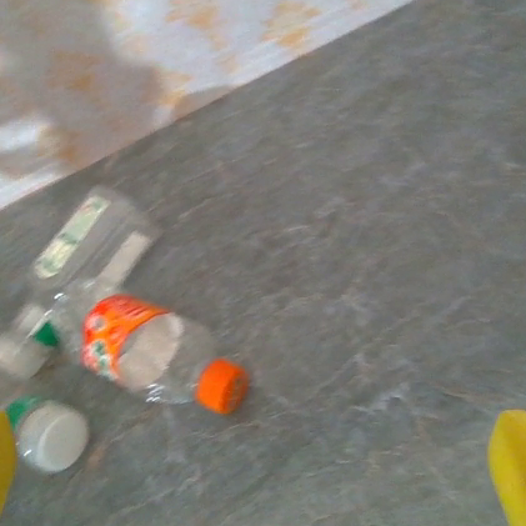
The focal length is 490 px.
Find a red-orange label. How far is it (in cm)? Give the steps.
Location: (115, 316)
Edges: (87, 366), (138, 299)
Size in pixels = √((138 − 87)² + (366 − 299)²) = 84 px
Real size ≈ 5.7 cm
Depth = focal length × real size / size in pixels = 490 × 5.7 / 84 = 33.2 cm
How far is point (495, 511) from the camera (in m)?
0.229
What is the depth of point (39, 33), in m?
0.461
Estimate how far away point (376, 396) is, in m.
0.282
